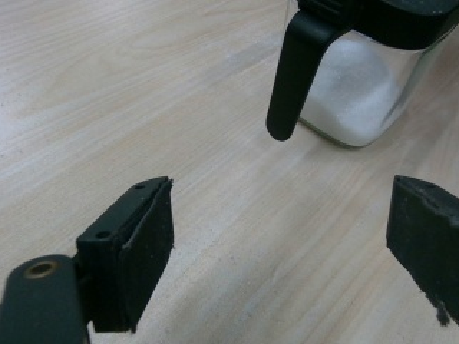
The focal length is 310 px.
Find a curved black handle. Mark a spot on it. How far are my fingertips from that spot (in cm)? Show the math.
Where the fingertips would meet: at (283, 192), depth: about 11.4 cm
Curved black handle: at (313, 32), depth: about 12.0 cm
Forward = object depth - fingertip depth = 12.0 - 11.4 = 0.6 cm
Right of the fingertips: about 1.2 cm
Down from the fingertips: about -6.2 cm
Total distance = sqrt(forward^2 + right^2 + down^2) = sqrt(0.6^2 + 1.2^2 + (-6.2)^2) = 6.3 cm
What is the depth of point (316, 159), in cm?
17.7
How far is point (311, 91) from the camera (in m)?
0.165
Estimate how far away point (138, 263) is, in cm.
7.3
